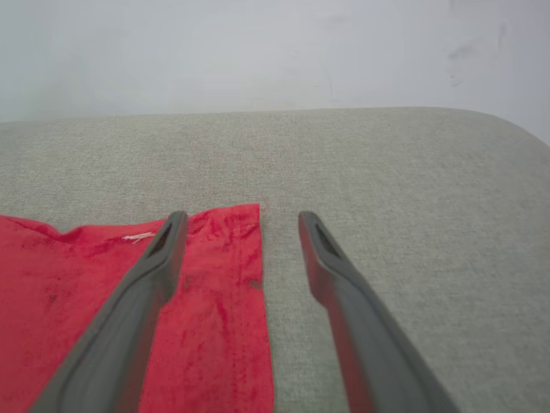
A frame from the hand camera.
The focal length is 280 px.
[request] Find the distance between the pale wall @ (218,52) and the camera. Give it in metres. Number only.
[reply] 0.432
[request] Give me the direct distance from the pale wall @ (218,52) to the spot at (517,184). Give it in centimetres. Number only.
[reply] 41.0
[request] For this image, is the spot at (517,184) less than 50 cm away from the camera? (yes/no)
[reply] yes
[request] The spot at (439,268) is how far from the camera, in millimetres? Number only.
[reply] 174
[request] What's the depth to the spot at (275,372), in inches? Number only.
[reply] 5.0
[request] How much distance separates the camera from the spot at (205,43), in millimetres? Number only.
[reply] 421
